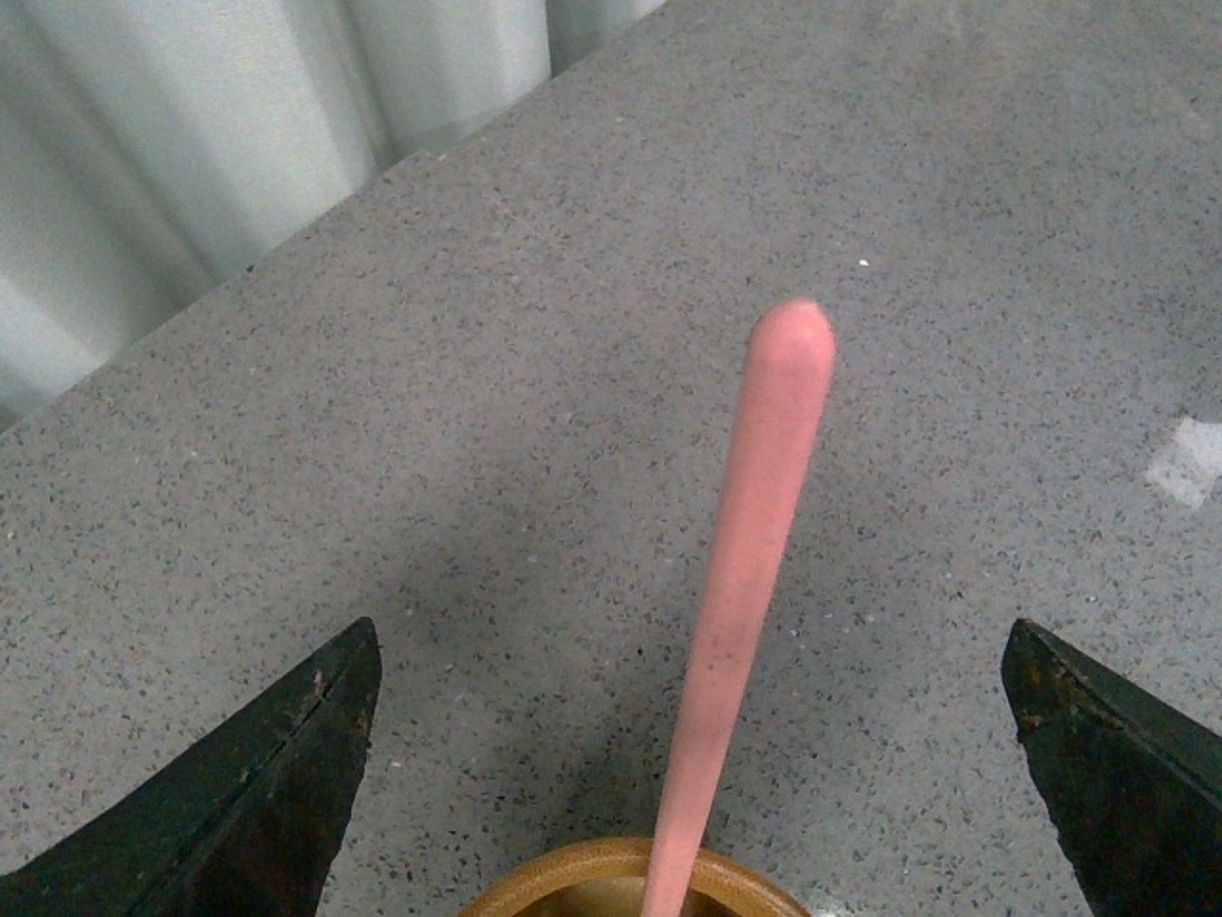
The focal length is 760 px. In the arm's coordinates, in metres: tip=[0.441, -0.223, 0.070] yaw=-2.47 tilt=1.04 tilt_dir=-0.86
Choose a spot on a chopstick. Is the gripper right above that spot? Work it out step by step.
Chopstick: at (749, 554)
Going straight down, the gripper lands at: (670, 637)
Gap right in the picture ≈ 0.008 m
Gap up in the picture ≈ 0.002 m
Picture right, in the arm's axes = (cos(yaw), sin(yaw)) = (cos(-2.47), sin(-2.47)) = (-0.783, -0.622)
Picture up, in the arm's axes = (-sin(yaw), cos(yaw)) = (0.622, -0.783)
Move = gap right × picture right + gap up × picture up = 0.008 × (-0.783, -0.622) + 0.002 × (0.622, -0.783) = (-0.005, -0.007) m
Target = tip + move = (0.441, -0.223) + (-0.005, -0.007) = (0.436, -0.230) m
Length of the move = √((-0.005)² + (-0.007)²) = 0.009 m
Lined up (within 0.02 m)? 0.009 < 0.02, so yes
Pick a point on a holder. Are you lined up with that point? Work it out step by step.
Holder: at (556, 881)
Going straight down, the gripper lands at: (670, 637)
Gap right in the picture ≈ -0.019 m
Gap up in the picture ≈ -0.027 m
Picture right, in the arm's axes = (cos(yaw), sin(yaw)) = (cos(-2.47), sin(-2.47)) = (-0.783, -0.622)
Picture up, in the arm's axes = (-sin(yaw), cos(yaw)) = (0.622, -0.783)
Move = gap right × picture right + gap up × picture up = -0.019 × (-0.783, -0.622) + (-0.027) × (0.622, -0.783) = (-0.002, 0.033) m
Target = tip + move = (0.441, -0.223) + (-0.002, 0.033) = (0.439, -0.190) m
Length of the move = √((-0.002)² + 0.033²) = 0.033 m
Lined up (within 0.02 m)? 0.033 ≥ 0.02, so no
